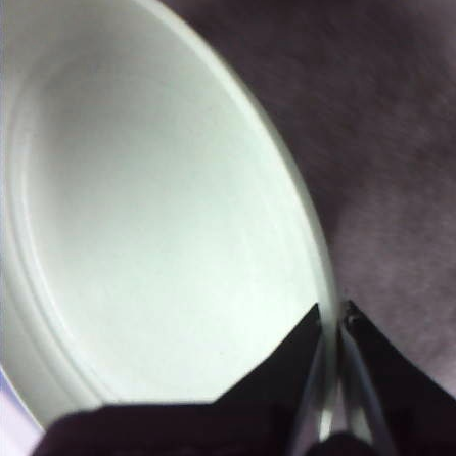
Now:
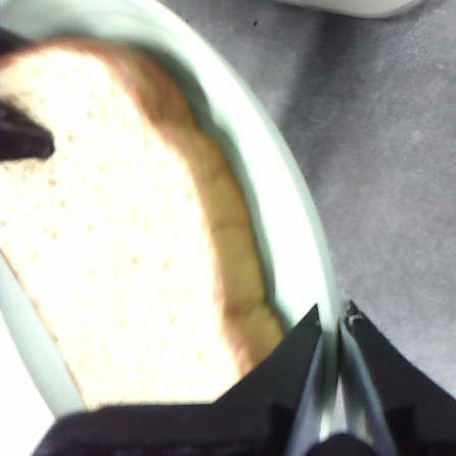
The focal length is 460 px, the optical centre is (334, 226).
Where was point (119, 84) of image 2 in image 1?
out of view
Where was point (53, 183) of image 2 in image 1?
out of view
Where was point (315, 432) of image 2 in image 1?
moved
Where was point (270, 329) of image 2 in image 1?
out of view
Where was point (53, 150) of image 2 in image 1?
out of view
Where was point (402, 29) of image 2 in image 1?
out of view
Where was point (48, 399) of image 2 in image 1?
out of view
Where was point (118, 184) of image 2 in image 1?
out of view
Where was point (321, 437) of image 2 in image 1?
moved
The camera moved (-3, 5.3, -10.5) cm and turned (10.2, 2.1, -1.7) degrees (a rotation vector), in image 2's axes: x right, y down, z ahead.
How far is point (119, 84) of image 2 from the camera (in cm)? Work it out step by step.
Same point in image 1: out of view, so can't triangulate
Depth ≈ 14.4 cm
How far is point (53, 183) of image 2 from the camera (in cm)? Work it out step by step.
Same point in image 1: out of view, so can't triangulate
Depth ≈ 16.7 cm
